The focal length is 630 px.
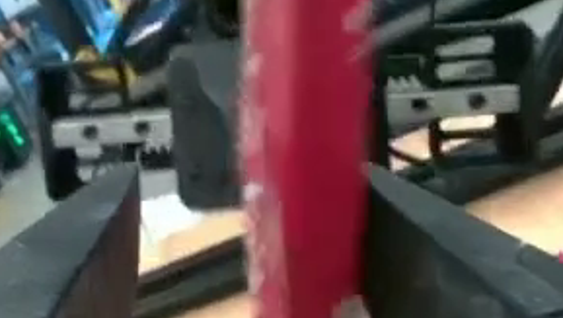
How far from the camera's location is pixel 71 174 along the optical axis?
0.773 ft

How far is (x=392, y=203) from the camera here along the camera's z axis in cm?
9.3

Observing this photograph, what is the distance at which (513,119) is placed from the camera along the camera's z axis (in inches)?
9.25

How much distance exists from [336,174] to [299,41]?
0.061 feet

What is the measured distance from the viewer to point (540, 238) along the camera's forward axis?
52.8cm

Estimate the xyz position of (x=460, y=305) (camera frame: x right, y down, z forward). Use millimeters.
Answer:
(20, 16, 77)

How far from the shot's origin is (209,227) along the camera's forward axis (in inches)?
29.33

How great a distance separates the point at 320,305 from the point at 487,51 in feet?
0.532

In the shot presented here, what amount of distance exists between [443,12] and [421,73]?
2.365ft

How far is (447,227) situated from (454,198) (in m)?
0.538

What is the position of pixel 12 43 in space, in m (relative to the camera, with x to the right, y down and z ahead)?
(-2.108, -0.894, 4.663)

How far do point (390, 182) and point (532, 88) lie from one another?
149 mm

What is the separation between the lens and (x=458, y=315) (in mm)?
78

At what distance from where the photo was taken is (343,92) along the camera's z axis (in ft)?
0.276

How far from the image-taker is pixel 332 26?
81 mm

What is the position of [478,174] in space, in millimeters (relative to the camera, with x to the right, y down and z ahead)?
(174, 12, 604)

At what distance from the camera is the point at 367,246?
101 mm

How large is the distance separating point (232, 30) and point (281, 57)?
0.211 meters
